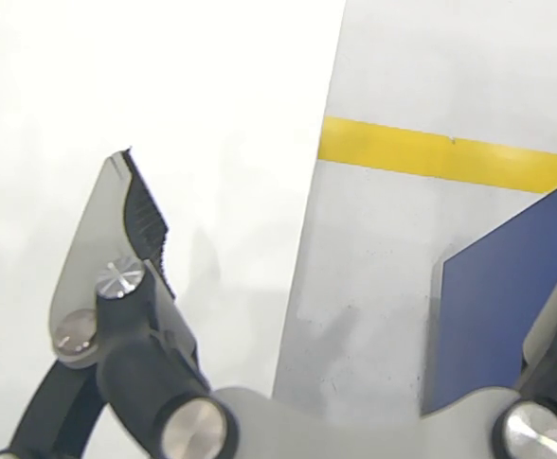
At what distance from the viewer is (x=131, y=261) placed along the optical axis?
99mm

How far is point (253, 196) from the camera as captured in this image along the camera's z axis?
230 millimetres

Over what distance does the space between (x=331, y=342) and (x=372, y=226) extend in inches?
8.60

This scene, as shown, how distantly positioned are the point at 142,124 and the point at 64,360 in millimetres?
169

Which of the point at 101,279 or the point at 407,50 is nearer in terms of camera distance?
the point at 101,279

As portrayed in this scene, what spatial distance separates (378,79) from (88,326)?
3.173 feet

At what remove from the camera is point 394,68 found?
0.972m

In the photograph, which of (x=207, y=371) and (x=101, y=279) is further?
(x=207, y=371)

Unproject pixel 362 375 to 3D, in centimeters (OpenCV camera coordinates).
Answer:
(14.0, 24.7, 83.5)

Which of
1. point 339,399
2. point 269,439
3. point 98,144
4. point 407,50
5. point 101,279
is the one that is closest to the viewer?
point 269,439

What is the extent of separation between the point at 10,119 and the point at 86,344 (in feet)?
0.632

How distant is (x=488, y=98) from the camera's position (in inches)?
37.20

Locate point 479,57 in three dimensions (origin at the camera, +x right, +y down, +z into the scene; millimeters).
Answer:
(464, -403, 972)

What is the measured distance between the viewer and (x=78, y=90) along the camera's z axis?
24.8 centimetres

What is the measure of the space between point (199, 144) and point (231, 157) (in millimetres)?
18

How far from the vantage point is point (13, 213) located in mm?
231

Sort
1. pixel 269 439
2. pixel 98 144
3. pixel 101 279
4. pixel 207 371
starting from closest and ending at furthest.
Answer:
pixel 269 439, pixel 101 279, pixel 207 371, pixel 98 144

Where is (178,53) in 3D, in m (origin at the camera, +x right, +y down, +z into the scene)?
(-0.058, -0.097, 0.253)

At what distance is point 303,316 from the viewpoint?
0.865 m

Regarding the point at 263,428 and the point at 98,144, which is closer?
the point at 263,428

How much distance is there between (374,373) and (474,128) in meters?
0.535

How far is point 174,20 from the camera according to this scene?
26.0cm

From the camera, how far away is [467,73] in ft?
3.155
